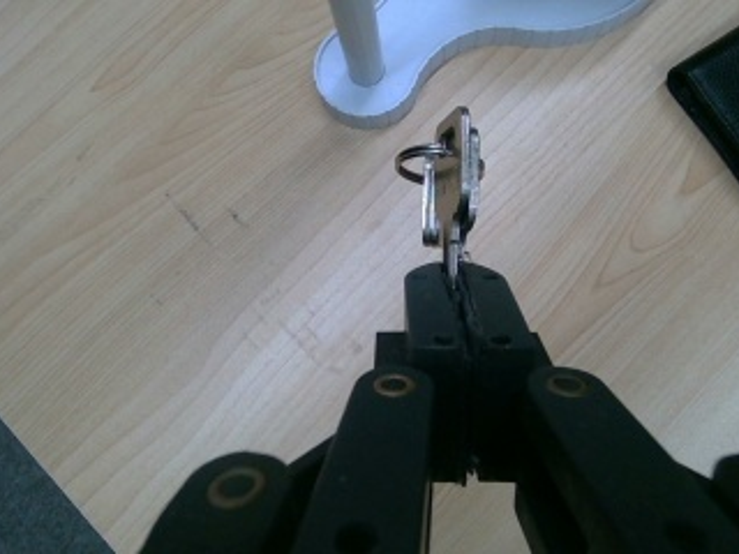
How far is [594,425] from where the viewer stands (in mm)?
63

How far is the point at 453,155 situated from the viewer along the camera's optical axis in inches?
4.18

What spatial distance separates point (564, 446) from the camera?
0.195ft

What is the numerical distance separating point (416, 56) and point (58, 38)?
0.218 meters

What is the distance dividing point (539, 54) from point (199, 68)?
0.198 meters

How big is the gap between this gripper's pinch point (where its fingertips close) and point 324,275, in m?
0.171

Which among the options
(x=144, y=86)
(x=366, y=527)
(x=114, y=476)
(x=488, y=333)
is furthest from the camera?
(x=144, y=86)

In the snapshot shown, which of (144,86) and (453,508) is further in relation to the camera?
(144,86)

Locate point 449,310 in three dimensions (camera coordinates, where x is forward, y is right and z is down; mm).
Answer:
(93, 15, 6)

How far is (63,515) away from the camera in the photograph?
0.918 metres

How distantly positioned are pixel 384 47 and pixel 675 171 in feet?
0.576

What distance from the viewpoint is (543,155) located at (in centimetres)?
27.4

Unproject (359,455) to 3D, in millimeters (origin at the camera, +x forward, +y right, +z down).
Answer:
(60, -1, 21)

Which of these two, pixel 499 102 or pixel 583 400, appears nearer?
pixel 583 400

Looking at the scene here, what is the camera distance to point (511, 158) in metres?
0.276

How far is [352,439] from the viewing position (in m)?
0.063

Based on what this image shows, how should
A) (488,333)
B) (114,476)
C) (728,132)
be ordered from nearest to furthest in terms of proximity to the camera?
(488,333), (728,132), (114,476)

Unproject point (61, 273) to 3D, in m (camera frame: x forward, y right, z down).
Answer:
(0.294, -0.174, -0.002)

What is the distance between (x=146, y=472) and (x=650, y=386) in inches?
10.71

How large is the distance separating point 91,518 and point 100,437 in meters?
0.042

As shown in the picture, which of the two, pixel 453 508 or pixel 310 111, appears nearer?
pixel 453 508

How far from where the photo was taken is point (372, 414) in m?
0.068

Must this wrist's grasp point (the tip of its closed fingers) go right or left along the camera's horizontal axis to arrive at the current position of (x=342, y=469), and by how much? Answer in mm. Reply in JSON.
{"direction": "left", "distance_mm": 20}

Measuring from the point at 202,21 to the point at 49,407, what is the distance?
23.8 cm

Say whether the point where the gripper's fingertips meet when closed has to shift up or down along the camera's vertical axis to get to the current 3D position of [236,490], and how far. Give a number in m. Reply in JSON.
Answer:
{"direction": "down", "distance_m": 0.017}

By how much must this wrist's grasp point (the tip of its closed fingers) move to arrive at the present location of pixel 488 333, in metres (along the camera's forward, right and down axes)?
(-0.030, 0.003, 0.002)

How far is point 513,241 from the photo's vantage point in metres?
0.271
